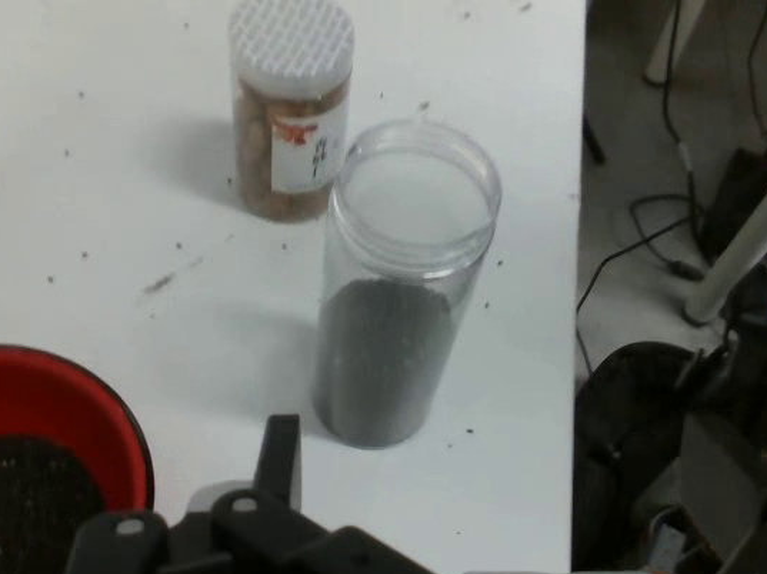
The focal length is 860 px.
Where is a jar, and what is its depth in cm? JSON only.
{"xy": [290, 46], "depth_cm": 43.2}
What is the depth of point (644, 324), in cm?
117.8
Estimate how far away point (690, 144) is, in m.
1.341
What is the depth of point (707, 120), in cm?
137.1
